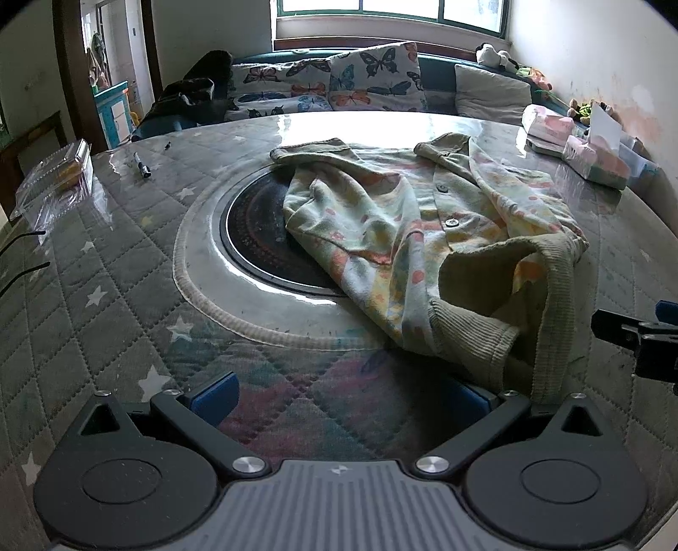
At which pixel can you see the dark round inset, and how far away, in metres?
[263,229], 0.269 metres

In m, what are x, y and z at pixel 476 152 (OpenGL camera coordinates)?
(0.164, 0.176, -0.325)

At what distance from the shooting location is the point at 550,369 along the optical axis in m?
0.10

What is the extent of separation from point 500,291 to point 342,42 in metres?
2.31

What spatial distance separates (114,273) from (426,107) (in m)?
1.97

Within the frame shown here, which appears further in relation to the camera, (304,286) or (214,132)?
(214,132)

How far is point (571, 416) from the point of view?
6.9cm

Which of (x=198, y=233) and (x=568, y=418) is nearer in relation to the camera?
(x=568, y=418)

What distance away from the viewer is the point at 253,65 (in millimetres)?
1408

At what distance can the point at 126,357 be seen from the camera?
0.17m

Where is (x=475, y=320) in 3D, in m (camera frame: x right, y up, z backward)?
(0.065, -0.011, -0.143)

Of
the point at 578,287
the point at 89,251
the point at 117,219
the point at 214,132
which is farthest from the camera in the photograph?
the point at 214,132

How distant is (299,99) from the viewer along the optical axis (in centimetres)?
146.6

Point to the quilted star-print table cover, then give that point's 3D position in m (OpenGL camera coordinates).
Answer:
[106,305], at (-0.190, -0.006, -0.203)

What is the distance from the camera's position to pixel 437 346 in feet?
0.52

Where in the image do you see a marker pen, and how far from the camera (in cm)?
[141,164], 36.9 cm

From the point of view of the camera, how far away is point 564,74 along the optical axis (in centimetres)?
143.2

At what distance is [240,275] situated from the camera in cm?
22.8

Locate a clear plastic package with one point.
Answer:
(55, 178)

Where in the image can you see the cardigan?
(423,237)

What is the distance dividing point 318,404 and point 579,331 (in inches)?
7.80

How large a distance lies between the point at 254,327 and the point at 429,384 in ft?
0.37
